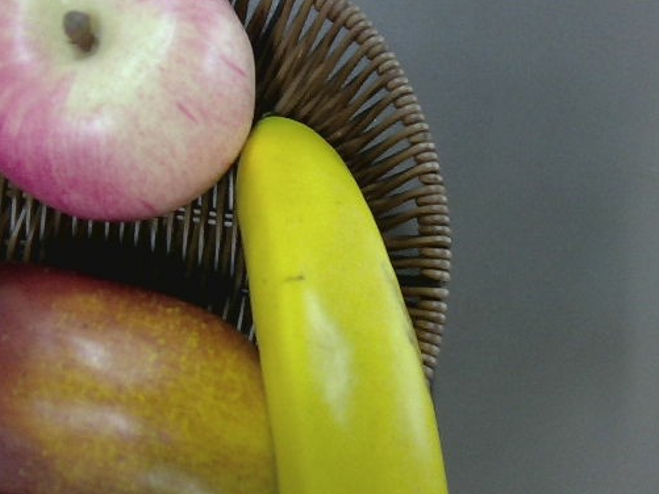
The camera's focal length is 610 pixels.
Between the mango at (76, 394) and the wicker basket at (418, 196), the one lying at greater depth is the wicker basket.
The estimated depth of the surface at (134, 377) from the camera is 15.3 cm.
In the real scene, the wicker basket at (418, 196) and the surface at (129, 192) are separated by 8.8 cm, point to point.
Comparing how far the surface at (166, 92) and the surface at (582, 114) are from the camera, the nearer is the surface at (166, 92).
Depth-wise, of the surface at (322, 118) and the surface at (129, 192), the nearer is the surface at (129, 192).
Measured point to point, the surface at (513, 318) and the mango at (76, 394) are 15.7 cm apart.
